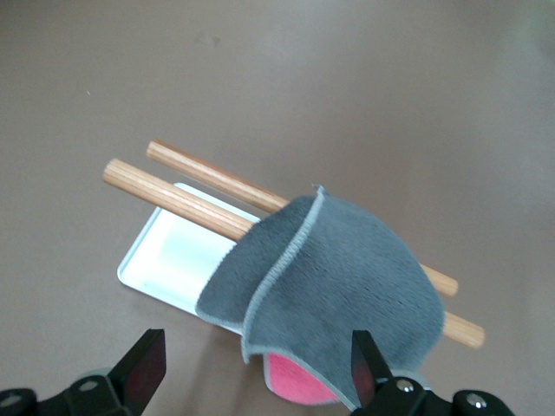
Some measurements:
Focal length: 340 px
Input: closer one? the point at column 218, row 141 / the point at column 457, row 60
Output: point at column 218, row 141
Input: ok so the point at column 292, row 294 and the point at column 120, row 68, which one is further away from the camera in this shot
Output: point at column 120, row 68
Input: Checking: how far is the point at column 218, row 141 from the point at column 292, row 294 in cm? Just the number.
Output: 23.4
